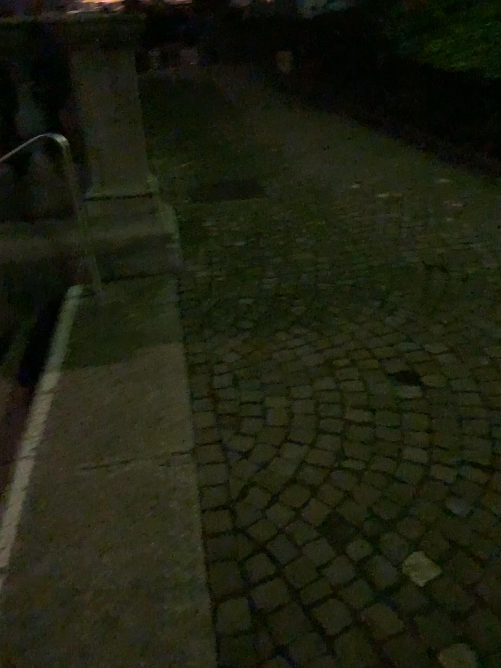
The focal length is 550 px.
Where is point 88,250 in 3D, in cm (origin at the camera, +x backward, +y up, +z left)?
(-339, 47, 99)

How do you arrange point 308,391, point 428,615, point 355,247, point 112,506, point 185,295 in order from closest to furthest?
point 428,615
point 112,506
point 308,391
point 185,295
point 355,247

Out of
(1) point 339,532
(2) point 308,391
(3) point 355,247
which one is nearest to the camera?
(1) point 339,532

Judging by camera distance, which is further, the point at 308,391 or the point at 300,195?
the point at 300,195

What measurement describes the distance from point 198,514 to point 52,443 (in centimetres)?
72

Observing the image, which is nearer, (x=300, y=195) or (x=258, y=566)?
(x=258, y=566)

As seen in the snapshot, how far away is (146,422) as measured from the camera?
2.19 metres

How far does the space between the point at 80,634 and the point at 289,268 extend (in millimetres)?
2457

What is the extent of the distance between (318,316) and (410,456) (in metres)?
1.11

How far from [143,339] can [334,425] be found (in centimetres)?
113

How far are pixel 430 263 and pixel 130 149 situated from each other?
194 cm

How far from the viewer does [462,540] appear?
163cm

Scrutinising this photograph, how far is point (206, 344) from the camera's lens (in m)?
2.72

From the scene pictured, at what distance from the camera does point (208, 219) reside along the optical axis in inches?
172

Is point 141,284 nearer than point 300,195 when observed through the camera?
Yes

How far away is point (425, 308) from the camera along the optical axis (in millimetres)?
2887

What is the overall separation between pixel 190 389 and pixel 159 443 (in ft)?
1.20

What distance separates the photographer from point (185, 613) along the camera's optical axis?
1.47 metres

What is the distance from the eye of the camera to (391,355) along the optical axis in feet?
8.34

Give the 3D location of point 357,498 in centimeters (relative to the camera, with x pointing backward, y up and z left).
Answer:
(-181, -56, -36)

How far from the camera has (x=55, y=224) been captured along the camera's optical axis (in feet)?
11.1

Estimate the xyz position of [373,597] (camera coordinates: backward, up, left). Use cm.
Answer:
(-148, -73, -33)

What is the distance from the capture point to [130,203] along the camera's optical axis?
11.1ft
